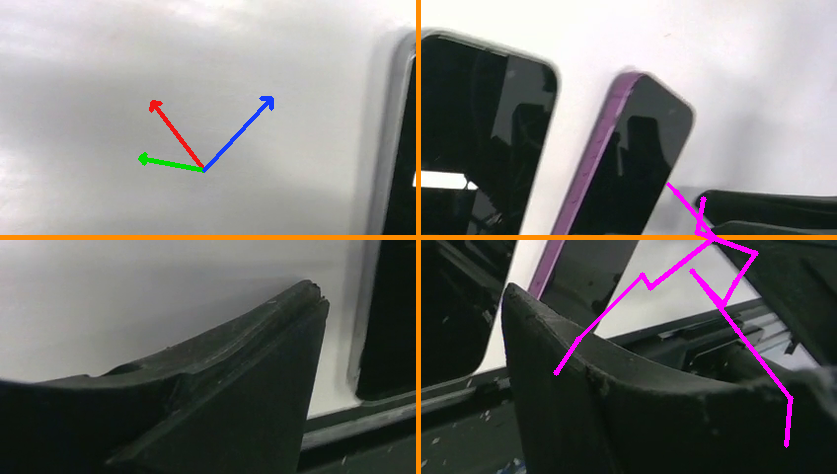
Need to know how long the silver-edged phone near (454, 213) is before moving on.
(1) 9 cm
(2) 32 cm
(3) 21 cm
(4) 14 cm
(4) 14 cm
